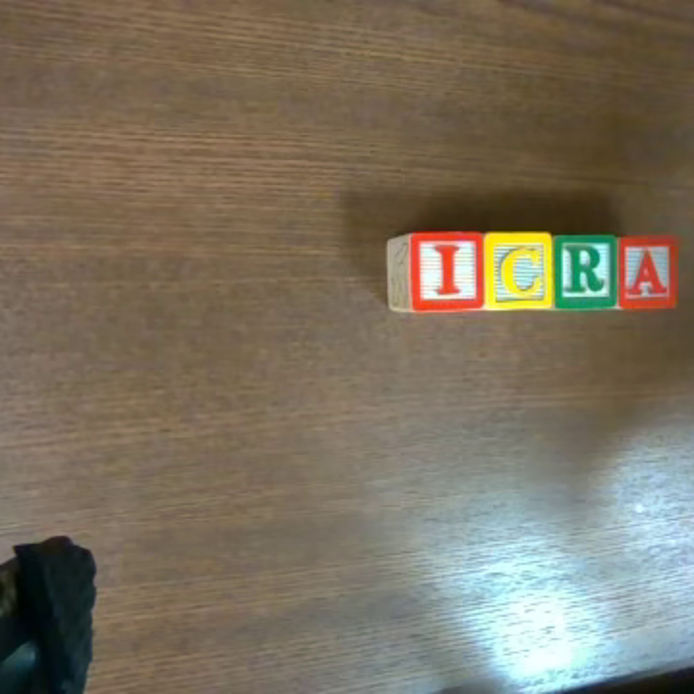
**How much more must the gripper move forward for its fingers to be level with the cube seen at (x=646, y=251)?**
Approx. 18.6 centimeters.

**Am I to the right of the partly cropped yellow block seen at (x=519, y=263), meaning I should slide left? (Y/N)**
N.

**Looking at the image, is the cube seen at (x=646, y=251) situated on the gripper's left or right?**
Right.

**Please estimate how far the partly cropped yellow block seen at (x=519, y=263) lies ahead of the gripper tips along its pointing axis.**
Approx. 16.6 centimeters.

